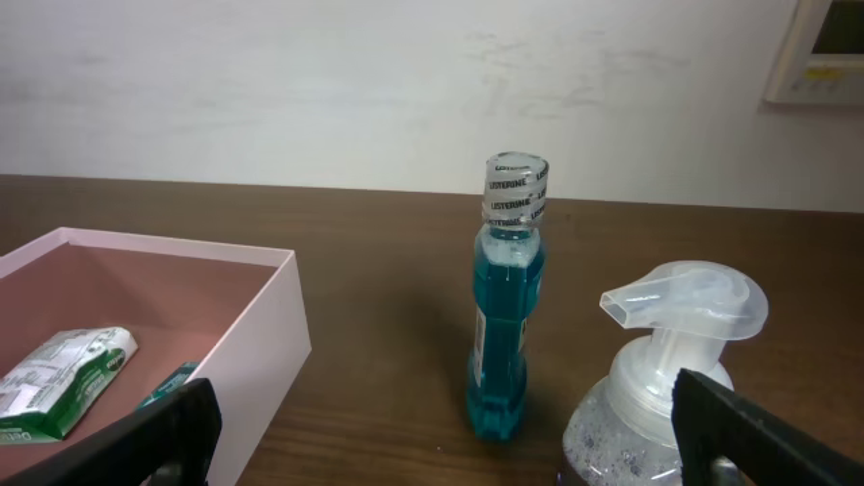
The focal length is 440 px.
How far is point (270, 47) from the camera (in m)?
0.551
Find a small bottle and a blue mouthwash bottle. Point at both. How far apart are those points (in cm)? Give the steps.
Small bottle: at (697, 301), depth: about 13.8 cm
Blue mouthwash bottle: at (508, 245), depth: about 21.6 cm
Offset in the image plane: about 4.9 cm
Depth offset = 21.6 - 13.8 = 7.8 cm
Distance = sqrt(offset in the image plane^2 + depth offset^2) = sqrt(4.9^2 + 7.8^2) = 9.2 cm
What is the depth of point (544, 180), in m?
0.207
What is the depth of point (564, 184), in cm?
59.9
